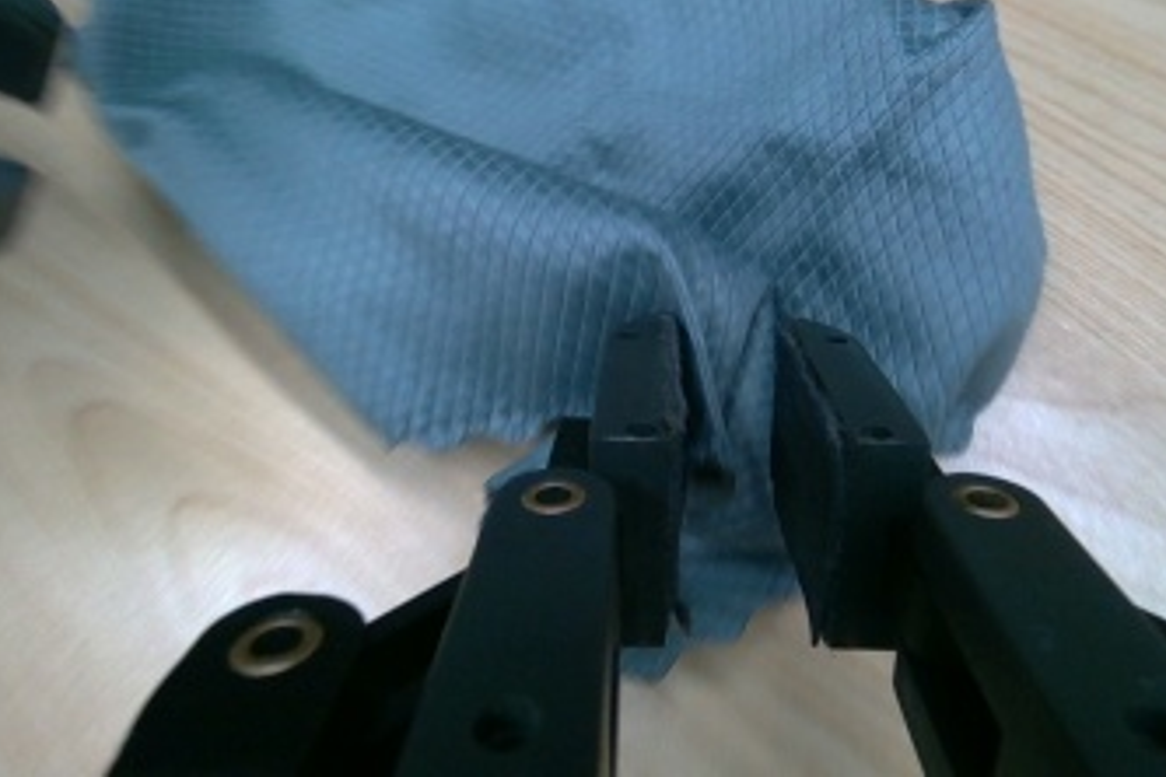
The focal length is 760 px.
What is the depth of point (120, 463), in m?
0.143
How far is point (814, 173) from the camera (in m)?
0.118
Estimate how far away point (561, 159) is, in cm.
14.7
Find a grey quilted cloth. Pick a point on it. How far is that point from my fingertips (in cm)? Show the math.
Where the fingertips would meet: at (724, 401), depth: about 11.2 cm
Grey quilted cloth: at (491, 85), depth: about 16.1 cm
Forward = object depth - fingertip depth = 16.1 - 11.2 = 4.9 cm
Right of the fingertips: about -4.5 cm
Down from the fingertips: about -6.4 cm
Straight-line distance = sqrt(forward^2 + right^2 + down^2) = sqrt(4.9^2 + (-4.5)^2 + (-6.4)^2) = 9.2 cm
